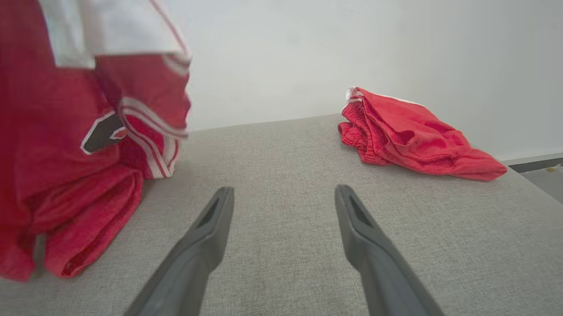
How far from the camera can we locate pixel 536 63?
0.634m

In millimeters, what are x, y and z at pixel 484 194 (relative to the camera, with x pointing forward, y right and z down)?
(249, 214, 37)

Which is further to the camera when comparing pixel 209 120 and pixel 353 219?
pixel 209 120

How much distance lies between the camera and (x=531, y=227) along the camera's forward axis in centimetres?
20.6

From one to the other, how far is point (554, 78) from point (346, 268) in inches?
35.29

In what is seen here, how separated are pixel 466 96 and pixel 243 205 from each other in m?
0.697

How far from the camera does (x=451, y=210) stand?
0.762 feet

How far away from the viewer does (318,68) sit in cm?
60.8

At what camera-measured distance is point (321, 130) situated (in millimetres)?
411

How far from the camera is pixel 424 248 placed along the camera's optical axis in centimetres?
19.8

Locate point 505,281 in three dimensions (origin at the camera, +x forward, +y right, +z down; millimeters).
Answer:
(166, 167, 91)

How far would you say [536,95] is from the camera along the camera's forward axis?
0.669 meters

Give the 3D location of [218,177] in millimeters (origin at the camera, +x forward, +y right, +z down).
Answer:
(305, -75, 23)

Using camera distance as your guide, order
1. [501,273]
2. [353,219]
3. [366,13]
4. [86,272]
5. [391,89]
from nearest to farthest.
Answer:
[353,219], [501,273], [86,272], [366,13], [391,89]

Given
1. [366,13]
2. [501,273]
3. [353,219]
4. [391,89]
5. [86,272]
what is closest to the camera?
[353,219]

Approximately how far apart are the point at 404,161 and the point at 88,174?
0.305 m

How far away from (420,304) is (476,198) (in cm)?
25.1

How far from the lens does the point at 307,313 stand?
0.530 ft

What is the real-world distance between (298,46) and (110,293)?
558 mm

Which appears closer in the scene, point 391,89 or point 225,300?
point 225,300

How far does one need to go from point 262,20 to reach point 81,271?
53.6 cm

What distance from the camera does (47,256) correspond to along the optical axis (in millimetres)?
198

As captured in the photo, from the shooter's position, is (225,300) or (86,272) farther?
(86,272)
